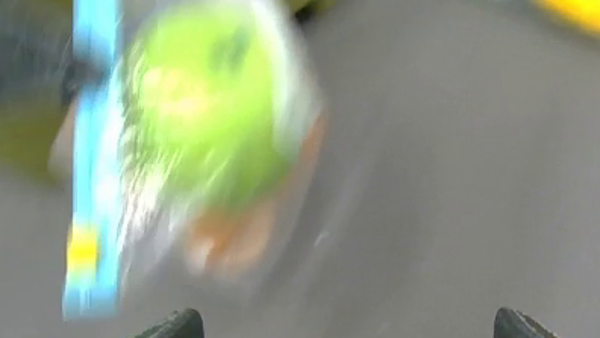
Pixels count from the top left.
**Should I advise someone starting from the green fruit located at (202, 70) to search to the right in the image for the light-blue zip strip located at (91, 296)?**
no

**If a banner gradually covered the image from the bottom up, which of the green fruit located at (202, 70) or the light-blue zip strip located at (91, 296) would be hidden first?**
the light-blue zip strip

**Is less or more of the light-blue zip strip located at (91, 296) found on the photo's right half than on its left half?**
less

**Using screen coordinates where y increases downward, is the dy needed to move a cursor from the light-blue zip strip located at (91, 296) to the green fruit located at (202, 70) positive or negative?**
negative

**Viewed in portrait after a clockwise quarter-turn, does the green fruit located at (202, 70) lie toward the top or bottom?**
top

